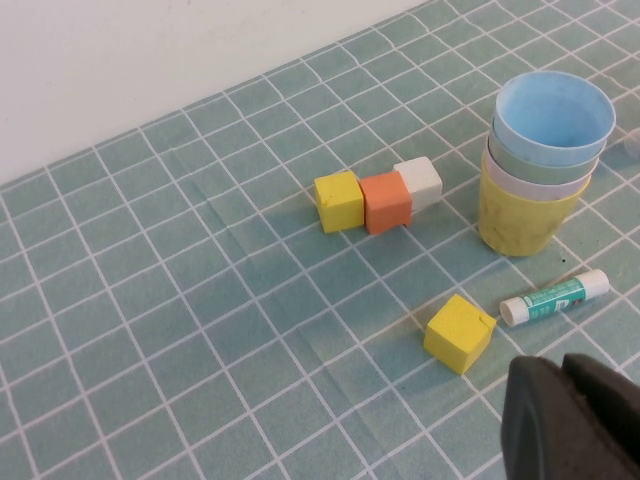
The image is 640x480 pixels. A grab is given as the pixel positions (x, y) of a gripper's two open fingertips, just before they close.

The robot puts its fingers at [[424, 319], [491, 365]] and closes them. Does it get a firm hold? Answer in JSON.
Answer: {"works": true}

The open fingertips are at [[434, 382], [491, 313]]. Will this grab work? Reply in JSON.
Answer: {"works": true}

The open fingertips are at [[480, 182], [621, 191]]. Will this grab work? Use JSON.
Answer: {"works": false, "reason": "slips"}

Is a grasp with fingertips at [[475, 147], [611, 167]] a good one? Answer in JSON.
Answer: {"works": true}

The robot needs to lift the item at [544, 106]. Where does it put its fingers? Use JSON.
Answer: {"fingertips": [[480, 122], [614, 153]]}

